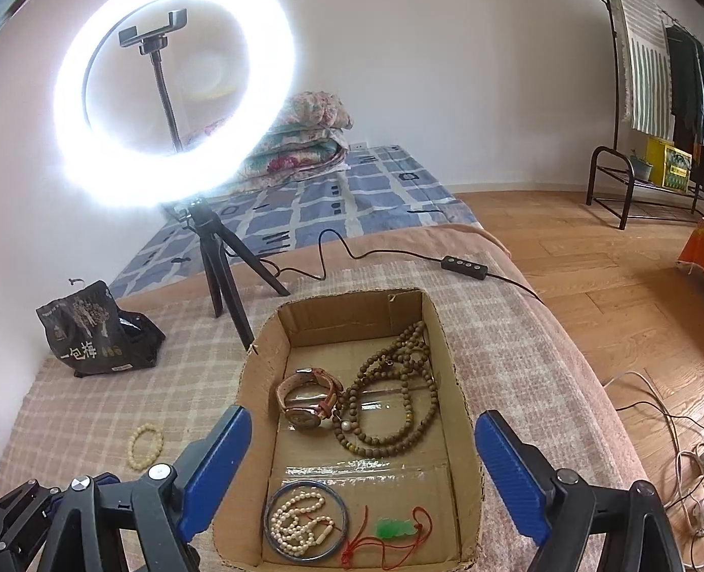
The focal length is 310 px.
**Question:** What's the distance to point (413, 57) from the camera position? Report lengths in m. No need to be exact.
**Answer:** 1.22 m

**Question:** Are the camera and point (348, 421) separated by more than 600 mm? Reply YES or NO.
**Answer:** NO

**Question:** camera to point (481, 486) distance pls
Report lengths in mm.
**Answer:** 145 mm

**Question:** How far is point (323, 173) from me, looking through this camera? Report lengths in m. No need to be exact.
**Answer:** 1.09 m

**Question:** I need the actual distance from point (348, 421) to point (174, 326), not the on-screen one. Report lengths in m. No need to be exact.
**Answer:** 0.35 m

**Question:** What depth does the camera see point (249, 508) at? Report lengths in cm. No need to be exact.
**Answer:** 19 cm

